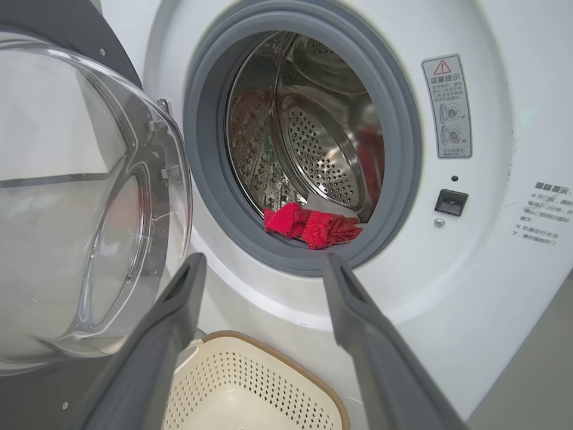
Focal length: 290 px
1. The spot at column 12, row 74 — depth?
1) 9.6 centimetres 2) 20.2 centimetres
2
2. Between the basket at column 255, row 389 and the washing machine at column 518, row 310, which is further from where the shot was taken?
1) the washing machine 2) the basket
2
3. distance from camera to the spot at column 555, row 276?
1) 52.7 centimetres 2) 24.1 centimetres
2
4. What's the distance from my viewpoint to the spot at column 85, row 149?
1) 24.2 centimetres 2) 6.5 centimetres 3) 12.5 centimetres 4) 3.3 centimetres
1
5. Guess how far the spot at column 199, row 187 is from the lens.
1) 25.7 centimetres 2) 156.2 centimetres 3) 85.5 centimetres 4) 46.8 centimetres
4
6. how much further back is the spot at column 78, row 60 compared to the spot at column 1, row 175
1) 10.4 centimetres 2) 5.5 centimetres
2
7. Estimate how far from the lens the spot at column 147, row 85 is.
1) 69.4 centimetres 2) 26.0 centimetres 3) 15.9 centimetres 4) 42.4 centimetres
4
